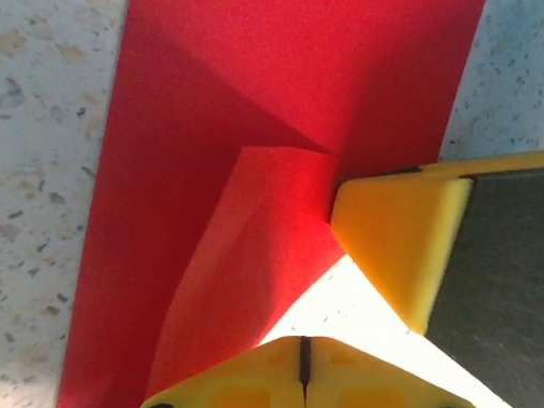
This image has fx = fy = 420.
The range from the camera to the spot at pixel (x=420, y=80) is 11.7 cm.
